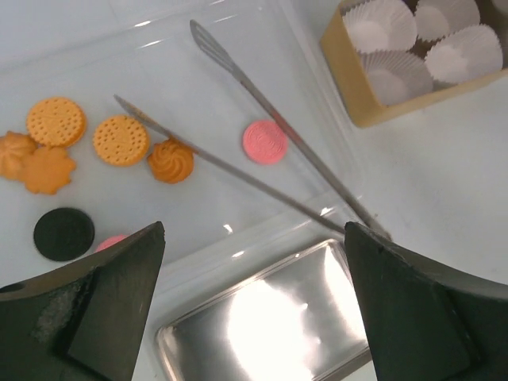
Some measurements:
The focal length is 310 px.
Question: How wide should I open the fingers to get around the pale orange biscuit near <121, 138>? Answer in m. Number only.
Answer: 0.047

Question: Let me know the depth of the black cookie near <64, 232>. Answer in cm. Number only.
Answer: 26.1

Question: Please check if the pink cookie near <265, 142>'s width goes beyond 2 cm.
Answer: yes

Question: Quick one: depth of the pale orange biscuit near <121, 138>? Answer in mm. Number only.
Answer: 280

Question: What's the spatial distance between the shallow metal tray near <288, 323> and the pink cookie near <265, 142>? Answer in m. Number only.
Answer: 0.175

